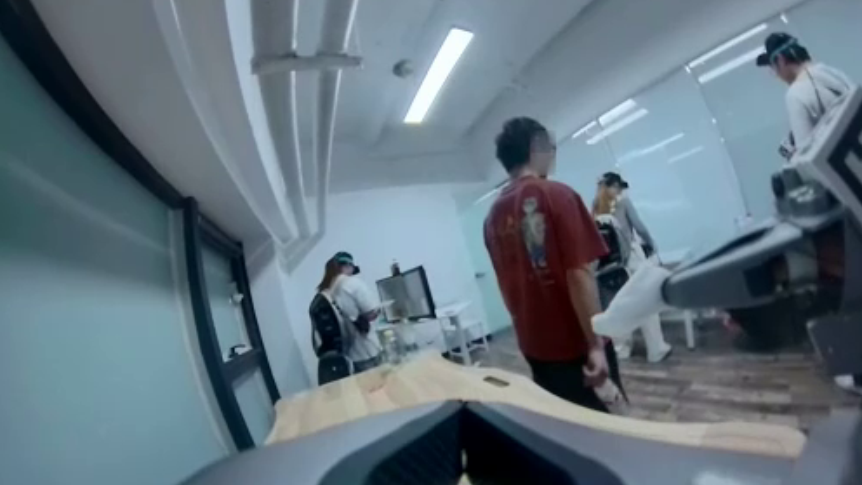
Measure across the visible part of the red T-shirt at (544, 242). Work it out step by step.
Physical size ≈ 62.9 cm
Edges: (523, 177), (582, 356)
Apparent size = √((582 − 523)² + (356 − 177)²) = 188 px
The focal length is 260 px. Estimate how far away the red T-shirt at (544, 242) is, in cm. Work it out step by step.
Depth = focal length × physical size / apparent size = 260 × 62.9 / 188 = 87.0 cm
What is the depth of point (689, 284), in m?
0.144
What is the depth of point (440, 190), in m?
3.893
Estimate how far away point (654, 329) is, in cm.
182.7
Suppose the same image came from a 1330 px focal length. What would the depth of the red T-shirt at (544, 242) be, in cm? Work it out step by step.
Depth = focal length × physical size / apparent size = 1330 × 62.9 / 188 = 445.0 cm
